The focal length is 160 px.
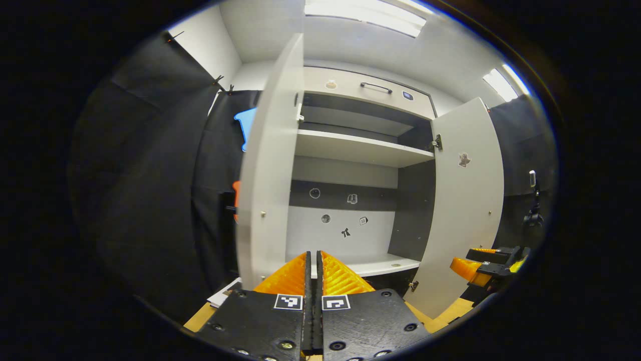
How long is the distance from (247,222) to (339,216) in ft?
1.902

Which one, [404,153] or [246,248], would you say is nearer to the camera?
[246,248]

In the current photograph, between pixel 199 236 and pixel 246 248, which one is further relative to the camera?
pixel 199 236

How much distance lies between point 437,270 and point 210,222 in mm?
986

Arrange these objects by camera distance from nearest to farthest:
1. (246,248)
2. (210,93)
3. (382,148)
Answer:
(246,248) → (382,148) → (210,93)

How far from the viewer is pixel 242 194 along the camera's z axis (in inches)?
4.68

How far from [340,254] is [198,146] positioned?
94.7cm

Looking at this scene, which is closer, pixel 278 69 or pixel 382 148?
pixel 278 69

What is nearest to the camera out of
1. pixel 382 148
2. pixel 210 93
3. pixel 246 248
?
pixel 246 248

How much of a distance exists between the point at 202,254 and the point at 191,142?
675 mm

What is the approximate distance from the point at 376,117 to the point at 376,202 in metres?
0.412

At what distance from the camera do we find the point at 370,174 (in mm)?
683

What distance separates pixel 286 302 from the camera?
0.199 ft

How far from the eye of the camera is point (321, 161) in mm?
666

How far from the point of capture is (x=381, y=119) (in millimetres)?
515

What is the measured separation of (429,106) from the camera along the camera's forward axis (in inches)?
16.98

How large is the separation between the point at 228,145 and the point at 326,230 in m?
0.697

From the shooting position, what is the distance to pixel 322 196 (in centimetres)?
66.1

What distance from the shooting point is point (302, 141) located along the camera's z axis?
1.389 feet

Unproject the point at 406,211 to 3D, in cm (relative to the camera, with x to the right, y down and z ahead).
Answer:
(36.7, 13.7, 59.3)

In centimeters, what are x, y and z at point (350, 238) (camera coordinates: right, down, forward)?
(13.7, 28.2, 66.5)

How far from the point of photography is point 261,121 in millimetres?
126

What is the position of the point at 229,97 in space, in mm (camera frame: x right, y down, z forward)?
(-571, -613, 756)
